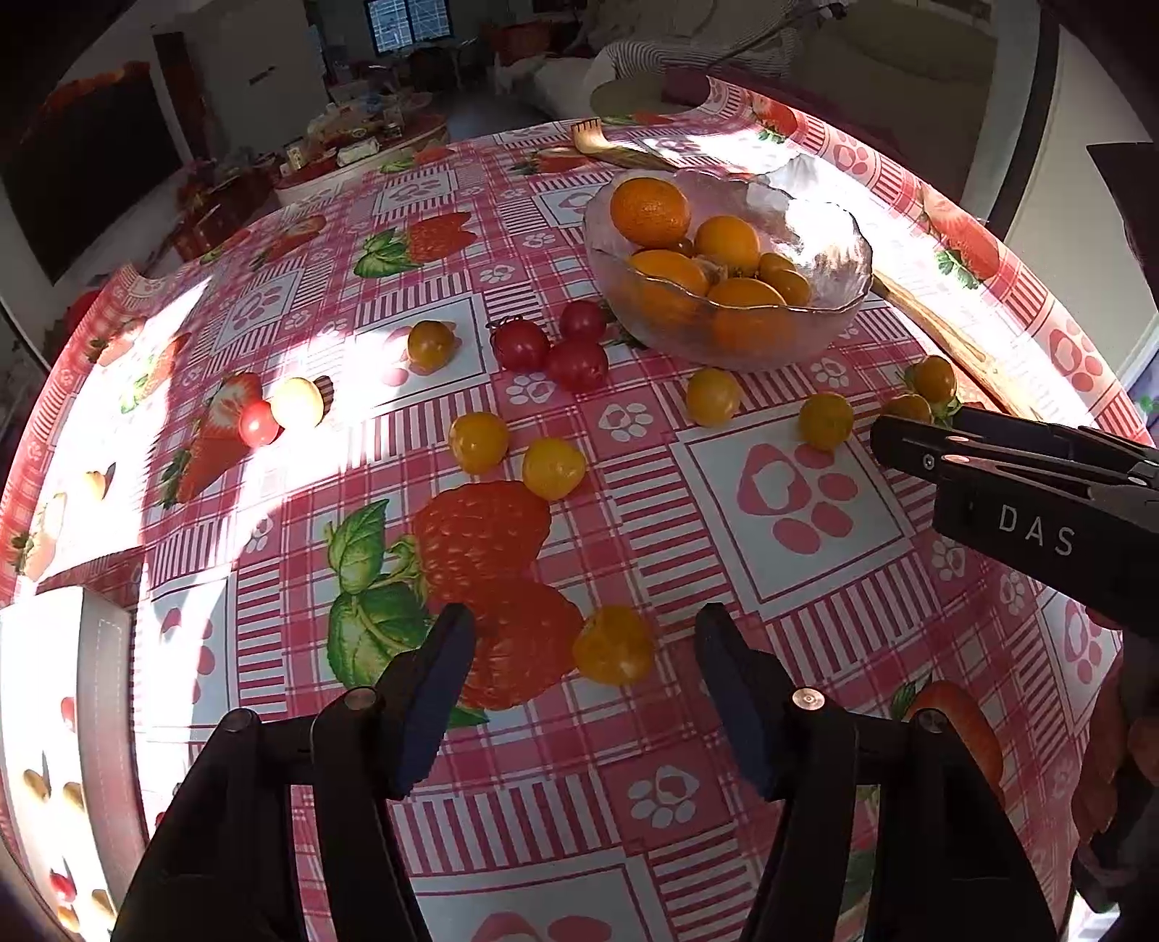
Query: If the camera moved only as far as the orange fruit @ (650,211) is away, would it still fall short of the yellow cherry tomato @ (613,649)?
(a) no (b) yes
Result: a
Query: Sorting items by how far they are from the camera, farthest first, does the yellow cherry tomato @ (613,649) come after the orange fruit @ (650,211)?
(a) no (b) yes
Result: b
